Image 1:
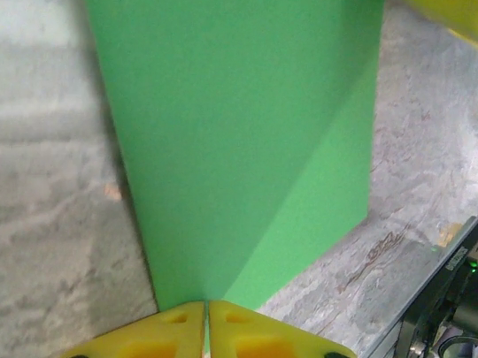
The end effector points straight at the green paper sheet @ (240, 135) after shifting 0.008m to the right and 0.047m up.
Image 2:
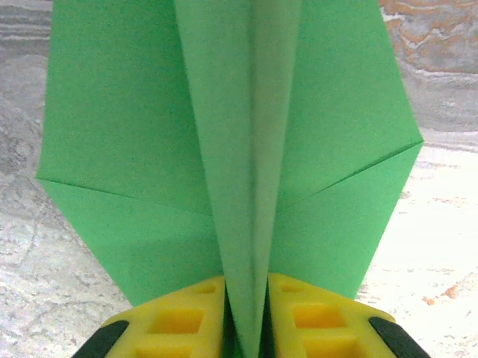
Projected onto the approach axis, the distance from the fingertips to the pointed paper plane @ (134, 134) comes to 0.008m.
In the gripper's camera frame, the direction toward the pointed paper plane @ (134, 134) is up.
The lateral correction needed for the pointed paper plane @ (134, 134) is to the left.
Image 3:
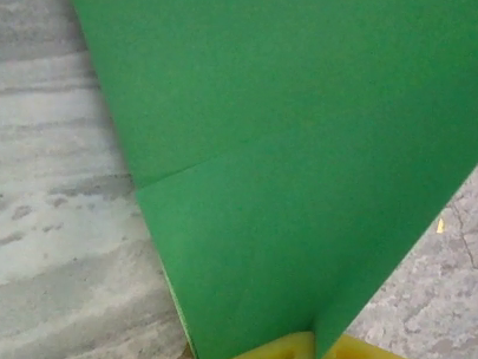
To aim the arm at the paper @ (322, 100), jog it 0.002m to the right and 0.046m up.
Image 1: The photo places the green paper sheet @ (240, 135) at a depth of 0.083m.
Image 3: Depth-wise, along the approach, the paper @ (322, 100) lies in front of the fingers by 0.025m.
